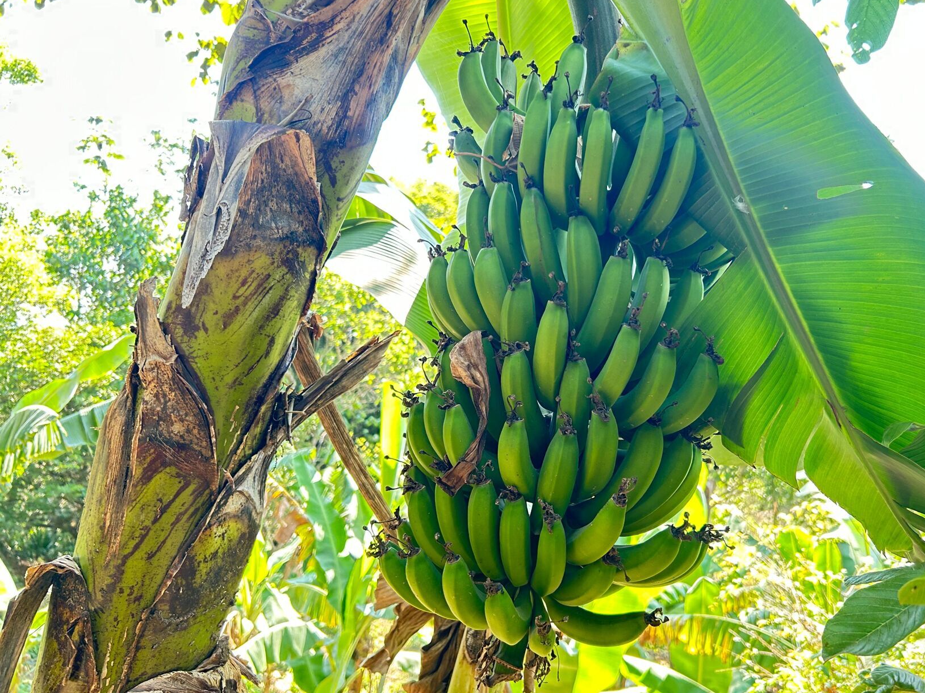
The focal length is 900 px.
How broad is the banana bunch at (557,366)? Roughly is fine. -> 29 cm
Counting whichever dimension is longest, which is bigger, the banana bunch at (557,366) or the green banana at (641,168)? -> the banana bunch
